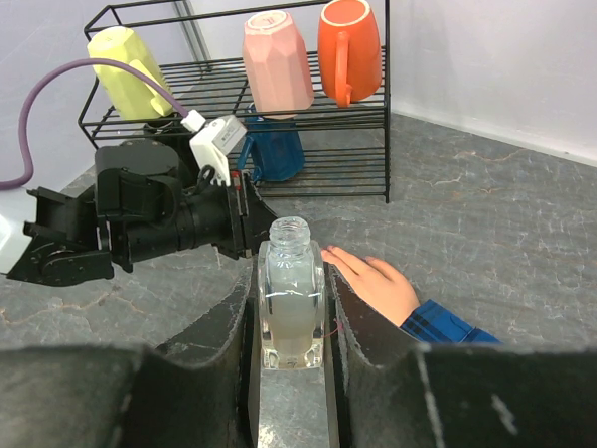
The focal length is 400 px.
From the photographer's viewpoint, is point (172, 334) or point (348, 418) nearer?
point (348, 418)

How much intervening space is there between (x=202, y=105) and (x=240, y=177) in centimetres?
47.1

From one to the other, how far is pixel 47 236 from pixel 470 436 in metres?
0.362

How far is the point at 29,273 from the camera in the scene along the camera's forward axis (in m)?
0.334

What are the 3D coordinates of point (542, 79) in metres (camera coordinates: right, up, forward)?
(0.343, 0.204, 0.545)

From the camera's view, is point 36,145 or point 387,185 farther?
point 36,145

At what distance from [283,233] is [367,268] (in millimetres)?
377

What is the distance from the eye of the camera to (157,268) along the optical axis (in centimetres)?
57.9

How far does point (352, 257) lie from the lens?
505 mm

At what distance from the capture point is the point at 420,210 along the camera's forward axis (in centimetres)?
56.2

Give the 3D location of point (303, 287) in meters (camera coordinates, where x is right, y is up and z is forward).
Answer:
(0.002, -0.020, 0.122)

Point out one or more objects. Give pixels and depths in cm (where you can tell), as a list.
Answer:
- blue cup (274, 149): 58.6 cm
- small clear bottle (292, 298)

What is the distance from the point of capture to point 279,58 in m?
0.456

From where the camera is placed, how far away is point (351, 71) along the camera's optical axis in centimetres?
46.7

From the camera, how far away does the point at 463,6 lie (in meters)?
0.540

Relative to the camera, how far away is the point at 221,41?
888mm

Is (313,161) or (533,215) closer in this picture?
(533,215)

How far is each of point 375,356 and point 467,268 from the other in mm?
467
